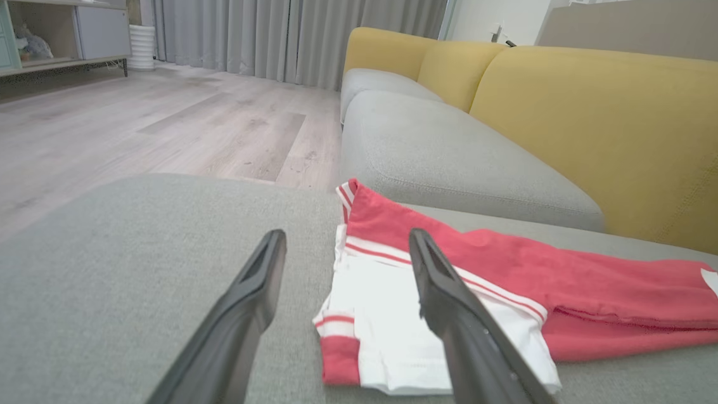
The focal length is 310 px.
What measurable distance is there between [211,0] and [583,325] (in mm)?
3901

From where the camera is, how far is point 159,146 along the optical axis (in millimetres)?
1331

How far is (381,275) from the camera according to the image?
0.811 ft

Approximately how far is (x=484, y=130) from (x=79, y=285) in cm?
110.4

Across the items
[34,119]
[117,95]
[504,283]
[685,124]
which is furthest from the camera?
[117,95]

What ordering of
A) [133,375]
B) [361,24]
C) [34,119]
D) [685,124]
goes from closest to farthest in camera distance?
[133,375] < [685,124] < [34,119] < [361,24]

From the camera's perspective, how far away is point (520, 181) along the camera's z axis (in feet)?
2.231

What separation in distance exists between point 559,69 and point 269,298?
1233mm

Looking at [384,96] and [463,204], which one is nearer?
[463,204]

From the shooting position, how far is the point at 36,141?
114.6cm

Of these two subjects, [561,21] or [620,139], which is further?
[561,21]

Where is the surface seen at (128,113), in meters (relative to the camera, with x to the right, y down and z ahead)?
(-1.268, -0.490, 1.631)

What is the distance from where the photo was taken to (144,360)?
16.7 centimetres

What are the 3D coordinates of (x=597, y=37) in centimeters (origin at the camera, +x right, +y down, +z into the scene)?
(96.5, -66.9, 127.2)

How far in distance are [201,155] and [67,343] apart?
129.5cm

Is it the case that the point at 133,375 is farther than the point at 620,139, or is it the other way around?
the point at 620,139

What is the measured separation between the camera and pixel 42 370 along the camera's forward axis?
0.497ft

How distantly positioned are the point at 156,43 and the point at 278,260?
4116mm

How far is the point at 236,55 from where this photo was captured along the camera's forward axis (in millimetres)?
3293

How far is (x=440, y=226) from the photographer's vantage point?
28.2cm

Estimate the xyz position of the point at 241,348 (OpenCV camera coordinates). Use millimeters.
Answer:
(-26, 32, 65)

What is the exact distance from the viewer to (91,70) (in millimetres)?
2327

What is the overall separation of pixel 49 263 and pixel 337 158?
140.8cm
